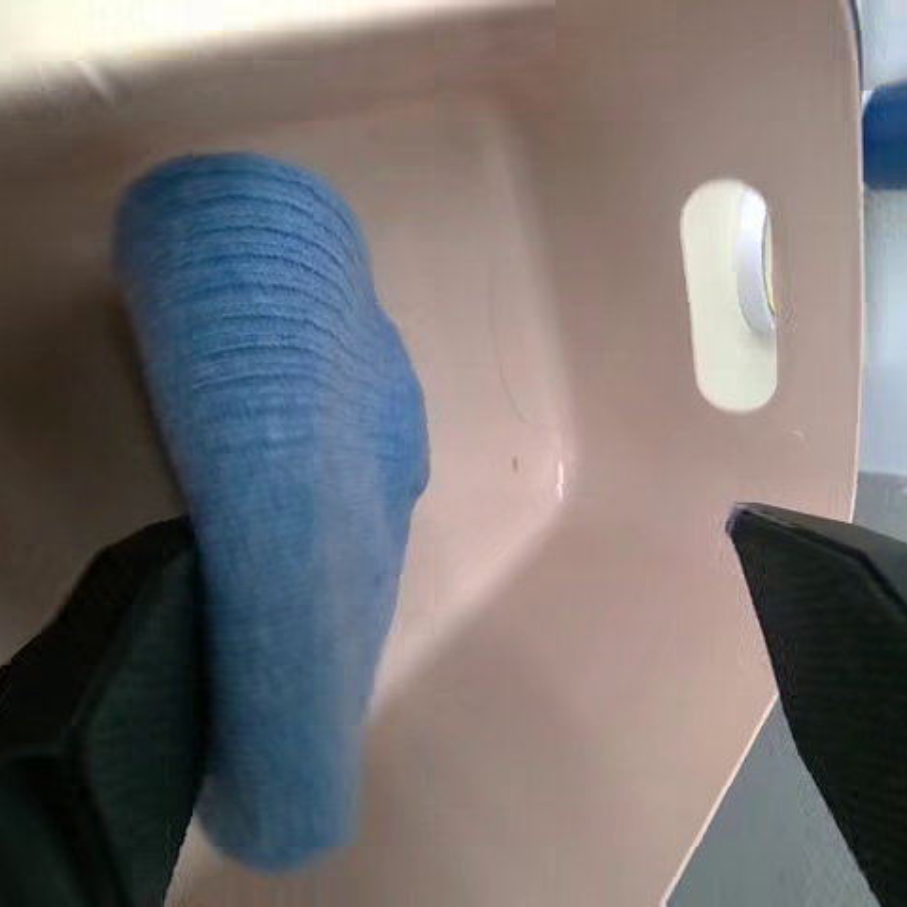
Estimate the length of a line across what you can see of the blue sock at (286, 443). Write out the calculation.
Real size ≈ 7.9 cm
Endpoints: (243, 153), (345, 837)
Size in the image = √((345 − 243)² + (837 − 153)²) = 692 px
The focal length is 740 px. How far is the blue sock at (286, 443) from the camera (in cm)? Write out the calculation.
Depth = focal length × real size / size in the image = 740 × 7.9 / 692 = 8.4 cm
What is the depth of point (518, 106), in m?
0.207
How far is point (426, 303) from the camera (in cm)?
20.7
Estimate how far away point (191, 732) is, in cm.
7.6
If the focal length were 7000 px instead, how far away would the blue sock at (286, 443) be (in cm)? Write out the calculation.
Depth = focal length × real size / size in the image = 7000 × 7.9 / 692 = 79.9 cm
